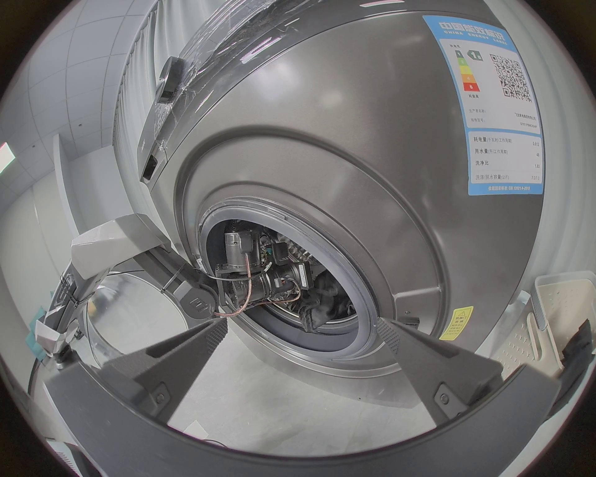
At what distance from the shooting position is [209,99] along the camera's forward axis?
0.106 metres

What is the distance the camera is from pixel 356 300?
15.1 centimetres

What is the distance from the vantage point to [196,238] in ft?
0.920

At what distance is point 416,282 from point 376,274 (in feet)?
0.118

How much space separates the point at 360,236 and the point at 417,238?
0.043m

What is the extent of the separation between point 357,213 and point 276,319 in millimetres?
351

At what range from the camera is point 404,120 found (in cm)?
6.6

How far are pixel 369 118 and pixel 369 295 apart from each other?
0.142 metres

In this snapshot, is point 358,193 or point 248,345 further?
point 248,345

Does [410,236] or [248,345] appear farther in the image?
[248,345]

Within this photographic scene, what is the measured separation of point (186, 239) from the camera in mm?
305

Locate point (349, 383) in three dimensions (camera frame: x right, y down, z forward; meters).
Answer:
(0.117, 0.329, 0.278)

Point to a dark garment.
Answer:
(320, 305)

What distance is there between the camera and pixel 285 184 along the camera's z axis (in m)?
0.132

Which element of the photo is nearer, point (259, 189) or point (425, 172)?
point (425, 172)

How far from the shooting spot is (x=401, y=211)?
94mm

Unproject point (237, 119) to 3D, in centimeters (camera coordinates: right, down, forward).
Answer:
(-5.0, -9.8, 11.0)

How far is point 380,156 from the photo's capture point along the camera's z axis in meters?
0.083
